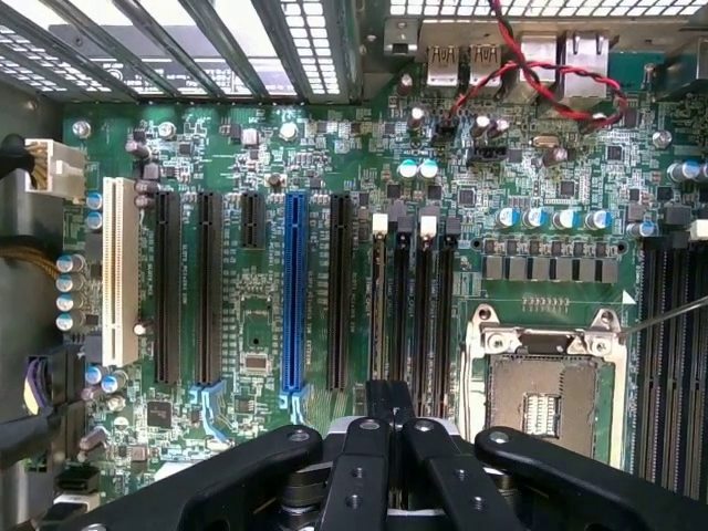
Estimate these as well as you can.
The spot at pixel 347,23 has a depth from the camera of 13.4 cm.
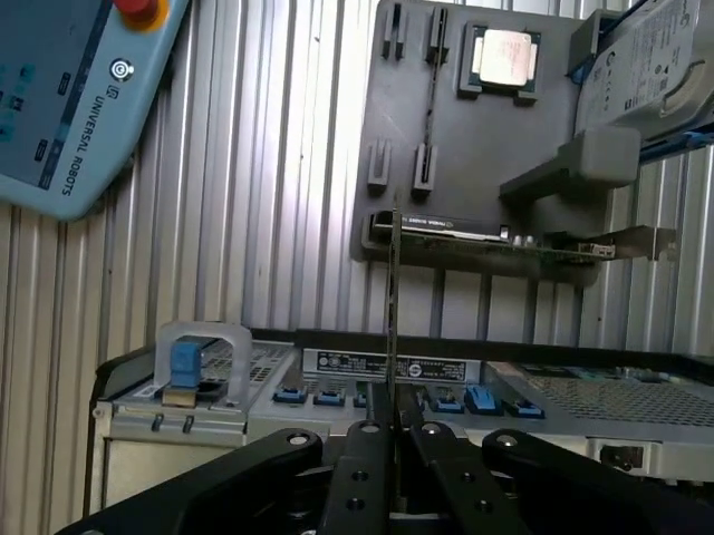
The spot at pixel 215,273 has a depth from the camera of 36.8 cm.
